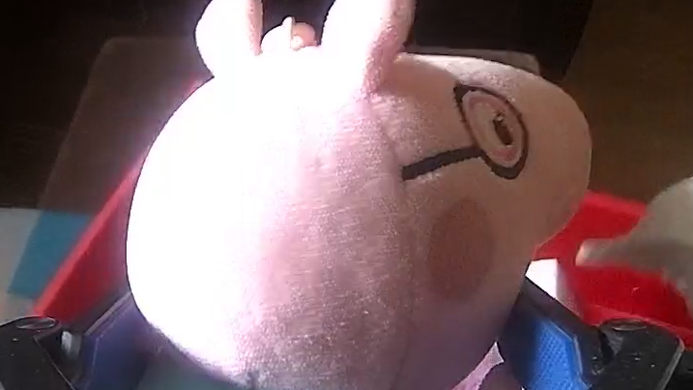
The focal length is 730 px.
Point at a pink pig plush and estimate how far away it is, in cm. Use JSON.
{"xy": [344, 208], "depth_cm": 10.0}
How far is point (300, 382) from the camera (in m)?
0.100
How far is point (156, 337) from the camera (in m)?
0.106
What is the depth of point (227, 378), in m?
0.101
